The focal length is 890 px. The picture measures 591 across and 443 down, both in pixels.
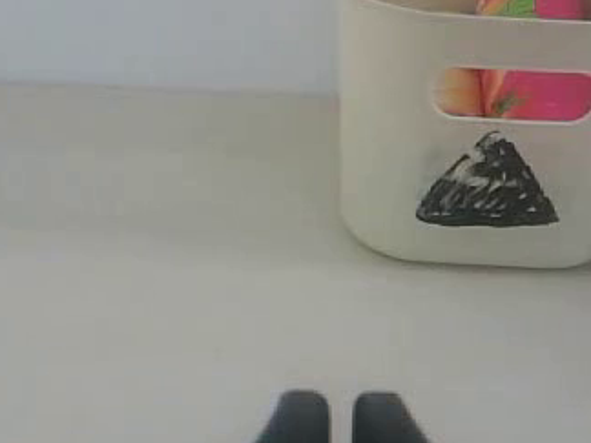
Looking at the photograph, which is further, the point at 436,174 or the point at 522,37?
the point at 436,174

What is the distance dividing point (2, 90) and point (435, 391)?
42.8cm

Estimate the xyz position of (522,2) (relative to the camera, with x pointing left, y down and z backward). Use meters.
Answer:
(-0.134, -0.129, -0.526)

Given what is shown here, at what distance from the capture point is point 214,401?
0.393 m

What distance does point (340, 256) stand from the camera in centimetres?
49.4

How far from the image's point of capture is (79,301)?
456 millimetres

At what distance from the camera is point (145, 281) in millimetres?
470

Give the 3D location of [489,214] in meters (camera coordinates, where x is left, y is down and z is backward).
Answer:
(-0.100, -0.004, -0.455)

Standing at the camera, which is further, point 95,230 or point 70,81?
point 70,81

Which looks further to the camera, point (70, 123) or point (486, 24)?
point (70, 123)

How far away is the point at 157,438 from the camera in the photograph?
0.374m

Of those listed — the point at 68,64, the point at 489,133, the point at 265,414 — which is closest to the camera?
the point at 265,414

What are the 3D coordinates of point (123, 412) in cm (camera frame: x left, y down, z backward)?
(7.3, 8.2, -38.7)

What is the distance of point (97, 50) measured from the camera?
0.678 metres

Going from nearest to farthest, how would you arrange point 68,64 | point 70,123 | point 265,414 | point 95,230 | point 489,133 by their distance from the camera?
point 265,414, point 489,133, point 95,230, point 70,123, point 68,64

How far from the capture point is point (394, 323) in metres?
0.442

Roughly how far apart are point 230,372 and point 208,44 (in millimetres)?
329

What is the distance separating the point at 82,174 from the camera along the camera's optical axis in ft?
1.871

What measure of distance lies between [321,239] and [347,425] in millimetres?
408

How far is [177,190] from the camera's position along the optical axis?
55.6cm

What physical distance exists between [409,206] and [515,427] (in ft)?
0.426

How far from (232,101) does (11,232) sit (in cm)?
21.9

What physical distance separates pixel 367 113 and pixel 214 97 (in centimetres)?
25.6
